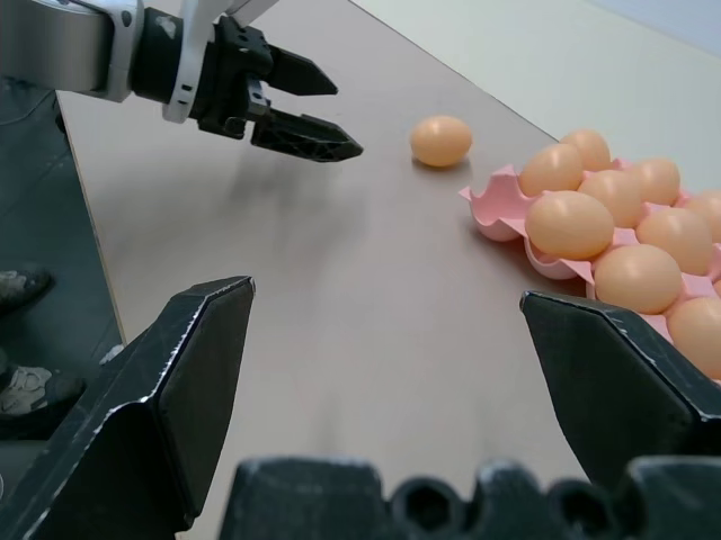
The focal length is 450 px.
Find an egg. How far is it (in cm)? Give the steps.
Position in the image: (441, 138)
Opposite edges: (410, 142), (472, 142)
Apparent span = 472 - 410 = 62 px
Real span ≈ 4.8 cm
Depth = focal length * real span / apparent span = 450 * 4.8 / 62 = 34.8 cm
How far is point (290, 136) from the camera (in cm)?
26.6
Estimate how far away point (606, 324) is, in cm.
7.3
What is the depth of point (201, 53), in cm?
24.1
